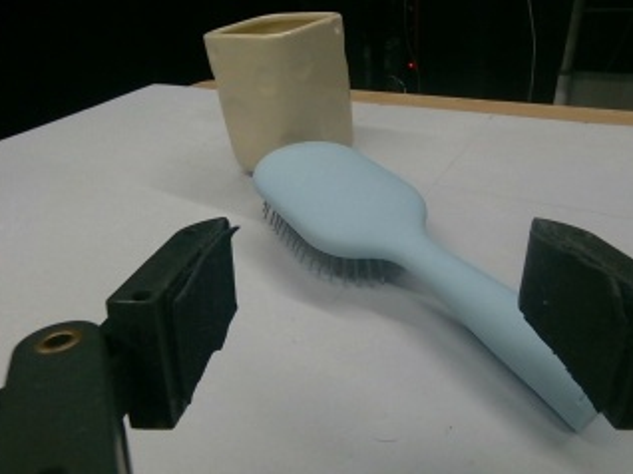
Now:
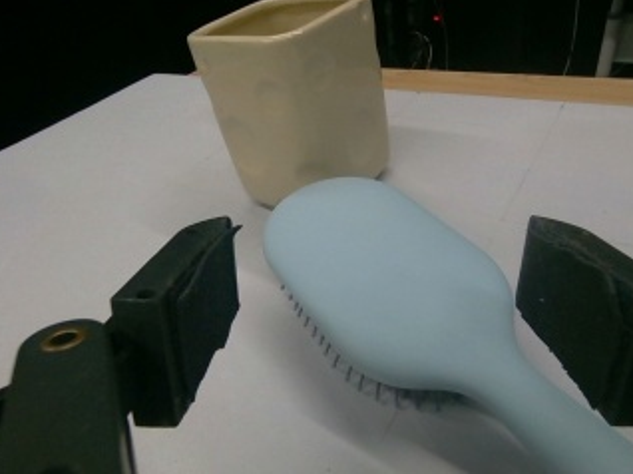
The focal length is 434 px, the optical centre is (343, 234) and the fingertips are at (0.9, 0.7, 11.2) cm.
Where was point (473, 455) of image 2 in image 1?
[400, 310]
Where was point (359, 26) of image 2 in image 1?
[332, 36]
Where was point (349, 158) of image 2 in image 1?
[321, 133]
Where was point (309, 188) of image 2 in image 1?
[290, 147]
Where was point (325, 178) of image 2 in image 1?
[302, 141]
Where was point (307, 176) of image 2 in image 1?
[288, 141]
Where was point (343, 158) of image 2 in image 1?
[316, 132]
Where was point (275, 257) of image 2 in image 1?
[262, 185]
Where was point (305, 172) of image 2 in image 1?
[287, 139]
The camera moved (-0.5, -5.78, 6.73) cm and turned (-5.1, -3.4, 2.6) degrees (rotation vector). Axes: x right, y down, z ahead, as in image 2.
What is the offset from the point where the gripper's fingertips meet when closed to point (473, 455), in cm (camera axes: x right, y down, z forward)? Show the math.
Same point in image 1: (400, 310)
Lens distortion: small
With the camera's turn undone = (400, 310) rotated by (5.1, 3.4, -2.6) degrees = (428, 268)
Disparity in y = 268 − 455 = -187 px
Pixels from centre = 268 − 234 = 34 px
Depth = (focal length × move down − pixels from centre × move ahead) ÷ disparity = (434 × (-5.78) − 34 × 6.73) ÷ (-187) = (-2508.52 − 228.82) ÷ (-187) = -2737.34 ÷ (-187) = 14.6 cm
Right of the camera = (x − centre x) × depth ÷ focal length = (473 − 343) × 14.6 ÷ 434 = 4.4 cm
Down from the camera = (y − centre y) × depth ÷ focal length = (455 − 234) × 14.6 ÷ 434 = 7.4 cm
Offset = (right, down, depth) − fingertips = (4.4, 7.4, 14.6) − (0.9, 0.7, 11.2) = (3.5, 6.7, 3.4) cm
If I closed now, would that point be between the fingertips? no
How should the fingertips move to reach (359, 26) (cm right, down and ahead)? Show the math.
Same point in image 1: (332, 36)
Lens distortion: small
With the camera's turn undone = (332, 36) rotated by (5.1, 3.4, -2.6) degrees = (348, -13)
Disparity in y = -13 − 26 = -39 px
Pixels from centre = -13 − 234 = -247 px
Depth = (focal length × move down − pixels from centre × move ahead) ÷ disparity = (434 × (-5.78) − (-247) × 6.73) ÷ (-39) = (-2508.52 − (-1662.31)) ÷ (-39) = -846.21 ÷ (-39) = 21.7 cm
Right of the camera = (x − centre x) × depth ÷ focal length = (359 − 343) × 21.7 ÷ 434 = 0.8 cm
Down from the camera = (y − centre y) × depth ÷ focal length = (26 − 234) × 21.7 ÷ 434 = -10.4 cm
Offset = (right, down, depth) − fingertips = (0.8, -10.4, 21.7) − (0.9, 0.7, 11.2) = (-0.1, -11.1, 10.5) cm
If I closed now, would that point be between the fingertips? no
